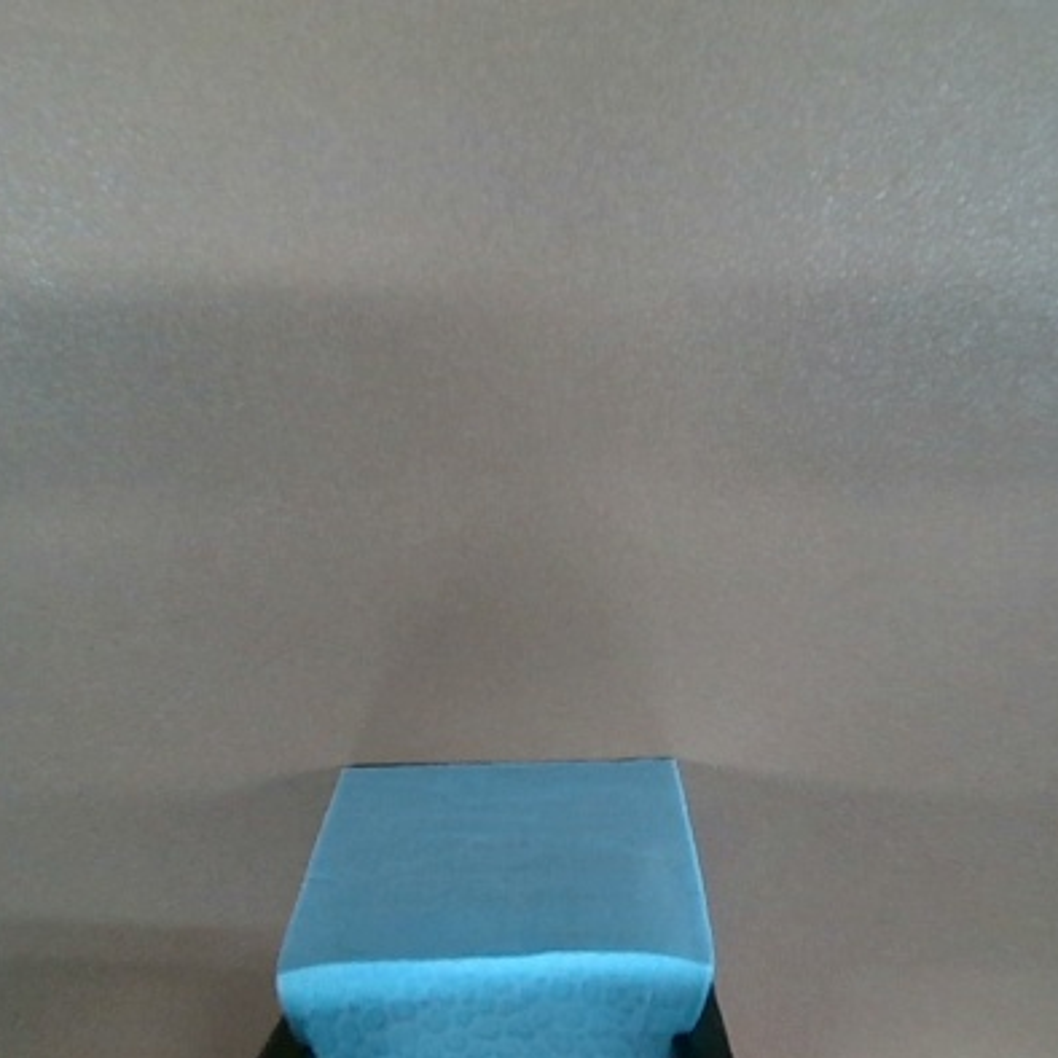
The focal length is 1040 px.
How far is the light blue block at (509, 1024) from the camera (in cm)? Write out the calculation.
Actual span ≈ 5.0 cm
Edge pixels: (294, 1024), (691, 1024)
Span in pixels = 691 - 294 = 397 px
Distance = focal length × actual span / span in pixels = 1040 × 5.0 / 397 = 13.1 cm
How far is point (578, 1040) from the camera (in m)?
0.130
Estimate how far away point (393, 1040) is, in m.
0.129
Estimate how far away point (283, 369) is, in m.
0.167
